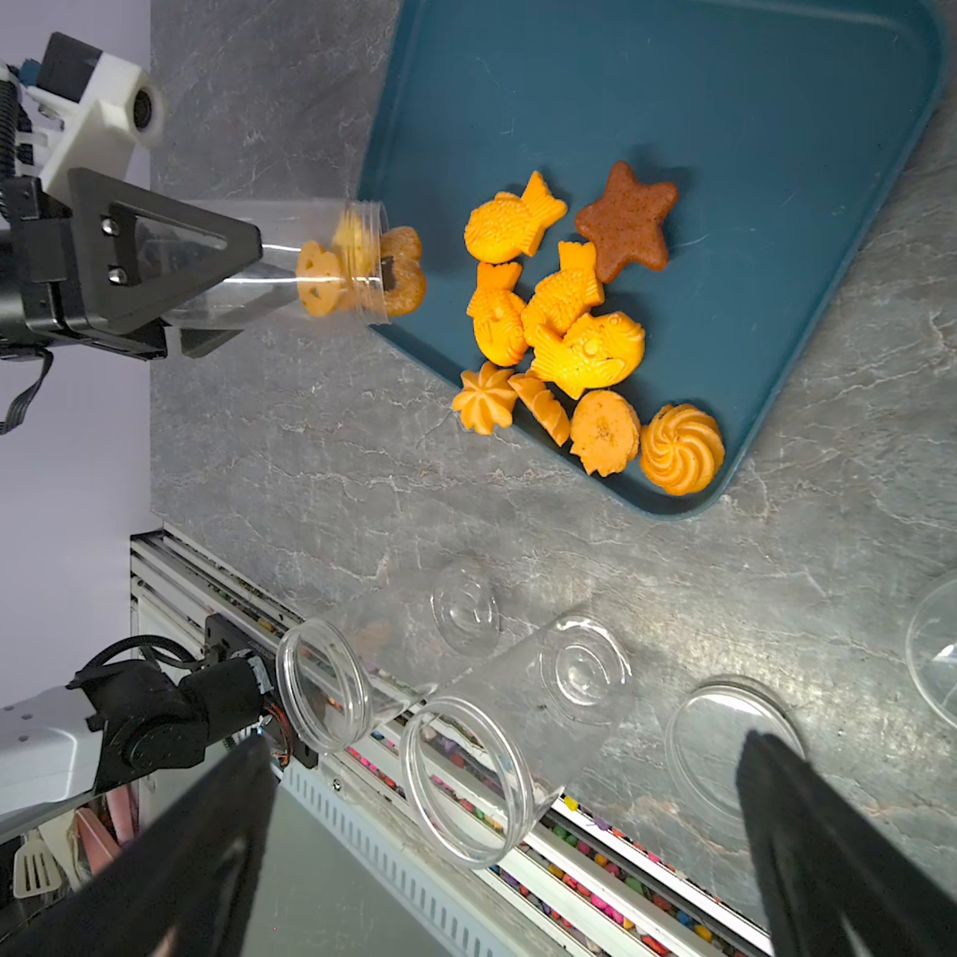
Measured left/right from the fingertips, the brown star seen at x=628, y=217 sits 0.057 m to the right.
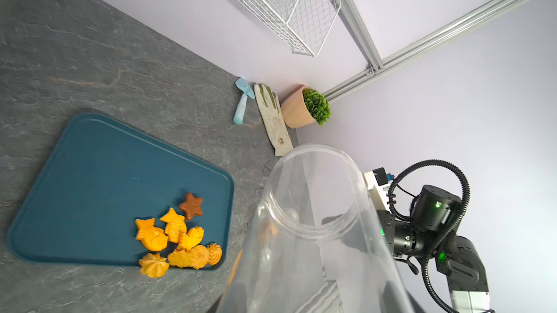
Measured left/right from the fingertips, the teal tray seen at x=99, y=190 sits 0.328 m to the left.
